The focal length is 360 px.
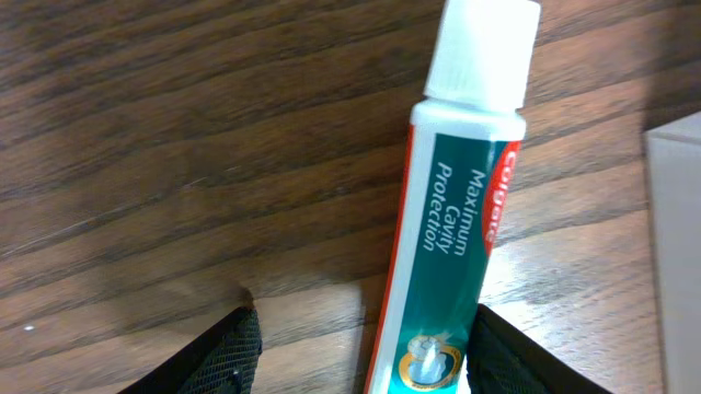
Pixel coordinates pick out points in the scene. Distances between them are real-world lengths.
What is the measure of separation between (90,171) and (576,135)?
0.115 metres

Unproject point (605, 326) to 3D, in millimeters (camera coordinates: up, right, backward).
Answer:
(-39, 76, -106)

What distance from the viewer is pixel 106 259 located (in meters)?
0.088

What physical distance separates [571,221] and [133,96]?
0.111m

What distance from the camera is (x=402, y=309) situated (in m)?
0.076

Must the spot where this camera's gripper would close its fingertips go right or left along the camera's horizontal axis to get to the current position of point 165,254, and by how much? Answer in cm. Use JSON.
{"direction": "left", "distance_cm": 4.6}

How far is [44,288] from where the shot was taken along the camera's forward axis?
8.9 centimetres

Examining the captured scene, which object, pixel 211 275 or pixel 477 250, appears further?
pixel 211 275

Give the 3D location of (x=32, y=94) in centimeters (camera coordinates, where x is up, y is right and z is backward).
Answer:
(2.2, -6.8, -7.5)

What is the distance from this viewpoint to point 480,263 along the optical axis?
0.231 feet

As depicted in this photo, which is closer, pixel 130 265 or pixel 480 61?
pixel 480 61

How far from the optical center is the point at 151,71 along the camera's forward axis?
0.075m

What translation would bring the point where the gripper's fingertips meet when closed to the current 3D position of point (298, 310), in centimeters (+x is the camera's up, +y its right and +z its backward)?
(0.3, -1.4, -0.1)

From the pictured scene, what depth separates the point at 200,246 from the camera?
8.8 cm

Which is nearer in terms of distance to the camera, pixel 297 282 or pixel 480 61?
pixel 480 61

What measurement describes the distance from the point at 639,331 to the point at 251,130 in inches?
4.99

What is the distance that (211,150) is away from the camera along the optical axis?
3.20 inches

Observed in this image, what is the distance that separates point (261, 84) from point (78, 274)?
0.218 ft

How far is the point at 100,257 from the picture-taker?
8.7 cm

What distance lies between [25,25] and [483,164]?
0.094m

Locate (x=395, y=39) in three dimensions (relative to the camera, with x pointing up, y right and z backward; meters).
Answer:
(0.034, 0.009, -0.077)

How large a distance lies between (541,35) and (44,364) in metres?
0.151

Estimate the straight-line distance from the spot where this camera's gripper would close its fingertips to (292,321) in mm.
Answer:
16

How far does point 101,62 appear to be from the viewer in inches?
2.91
